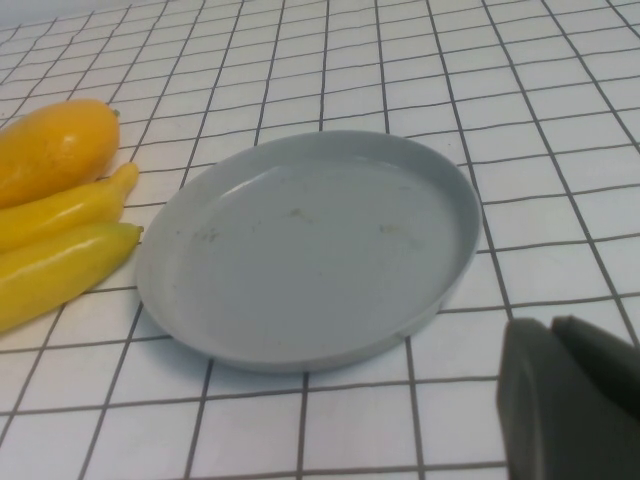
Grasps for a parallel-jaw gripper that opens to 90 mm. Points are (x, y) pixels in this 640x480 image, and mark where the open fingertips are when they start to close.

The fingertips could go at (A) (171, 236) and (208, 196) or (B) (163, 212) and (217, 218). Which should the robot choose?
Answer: B

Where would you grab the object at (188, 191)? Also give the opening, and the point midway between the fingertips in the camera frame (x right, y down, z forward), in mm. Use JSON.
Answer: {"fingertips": [[134, 282], [176, 274]], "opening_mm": 25, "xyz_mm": [-95, 15, 356]}

